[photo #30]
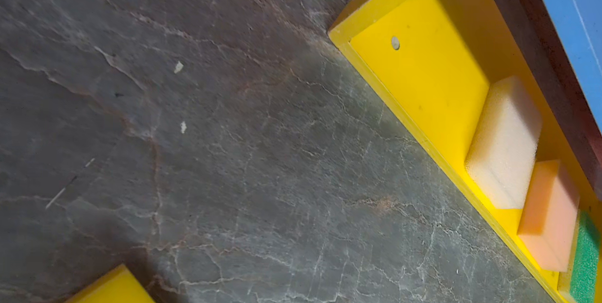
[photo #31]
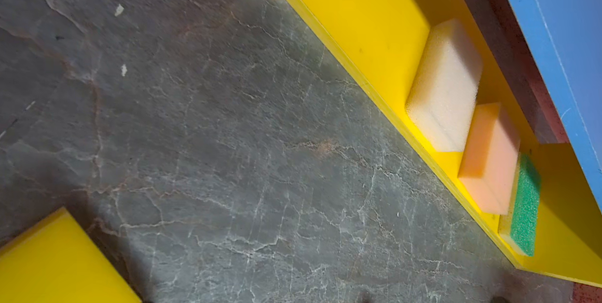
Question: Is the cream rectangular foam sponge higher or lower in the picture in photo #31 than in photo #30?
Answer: Higher.

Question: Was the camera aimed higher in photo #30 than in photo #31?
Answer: Yes.

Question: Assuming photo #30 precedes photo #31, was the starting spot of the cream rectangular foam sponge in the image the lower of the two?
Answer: Yes.

